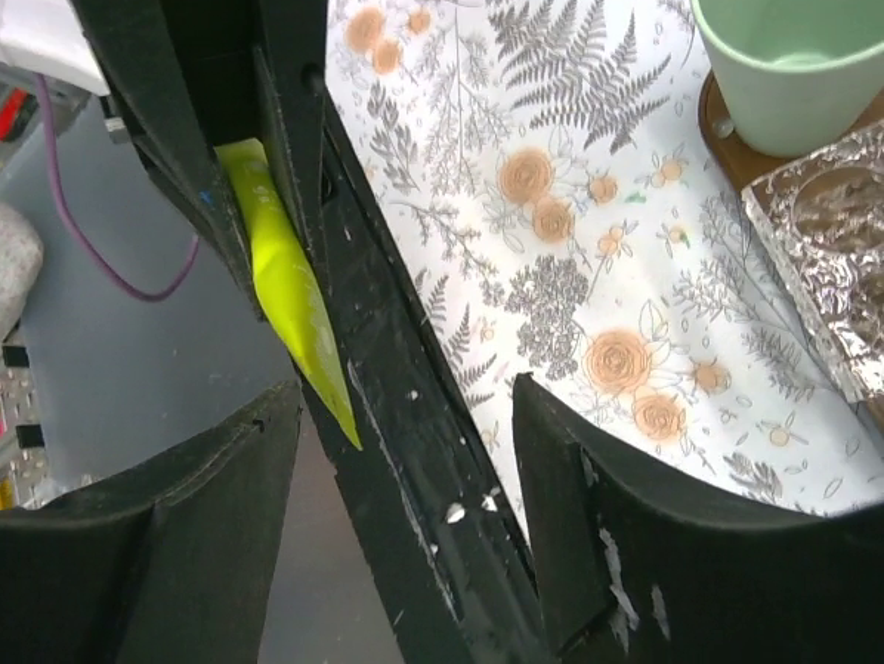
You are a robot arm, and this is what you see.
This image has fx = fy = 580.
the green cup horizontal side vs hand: Right.
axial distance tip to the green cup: 9.0 inches.
